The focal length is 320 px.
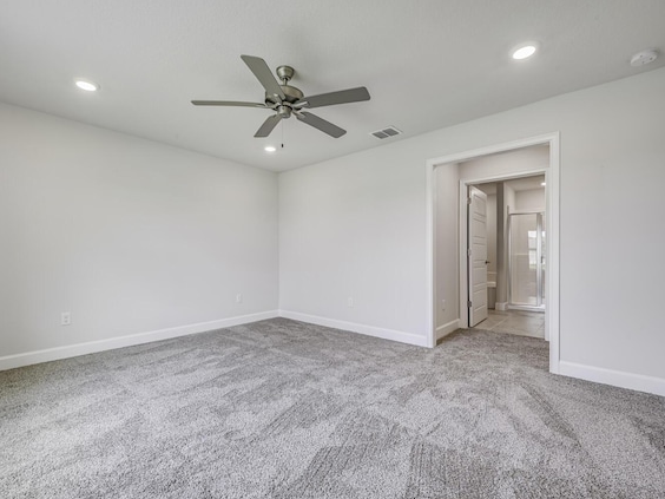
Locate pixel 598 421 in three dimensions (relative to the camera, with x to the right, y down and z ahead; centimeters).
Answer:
(176, 115, 220)

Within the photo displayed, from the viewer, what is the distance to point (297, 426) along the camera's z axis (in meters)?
2.04

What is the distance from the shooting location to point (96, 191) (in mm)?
3506

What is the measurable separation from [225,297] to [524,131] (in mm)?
4297

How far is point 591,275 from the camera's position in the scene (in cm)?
289

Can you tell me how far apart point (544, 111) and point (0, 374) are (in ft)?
18.5

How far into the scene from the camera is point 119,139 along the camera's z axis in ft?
12.1

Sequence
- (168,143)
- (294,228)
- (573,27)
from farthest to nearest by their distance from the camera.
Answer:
(294,228) → (168,143) → (573,27)

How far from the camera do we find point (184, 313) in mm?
4282

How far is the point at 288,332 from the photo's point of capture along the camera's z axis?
4.48 m

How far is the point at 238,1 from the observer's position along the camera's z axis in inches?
71.8

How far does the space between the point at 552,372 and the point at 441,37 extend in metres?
3.01

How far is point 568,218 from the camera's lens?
9.80 ft

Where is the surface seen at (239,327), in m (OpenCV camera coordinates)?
(-1.41, 1.17, 4.72)

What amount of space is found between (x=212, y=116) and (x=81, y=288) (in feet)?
7.80

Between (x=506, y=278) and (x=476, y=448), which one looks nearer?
(x=476, y=448)

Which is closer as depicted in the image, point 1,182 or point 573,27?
point 573,27

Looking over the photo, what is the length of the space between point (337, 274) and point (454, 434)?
2.99m

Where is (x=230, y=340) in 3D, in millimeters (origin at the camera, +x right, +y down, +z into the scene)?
(-1321, 1165, 4018)

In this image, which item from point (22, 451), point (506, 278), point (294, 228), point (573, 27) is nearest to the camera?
point (22, 451)

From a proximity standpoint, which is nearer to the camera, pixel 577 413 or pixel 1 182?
pixel 577 413

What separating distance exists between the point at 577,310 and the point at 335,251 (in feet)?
9.58

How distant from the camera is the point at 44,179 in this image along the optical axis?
3162 millimetres
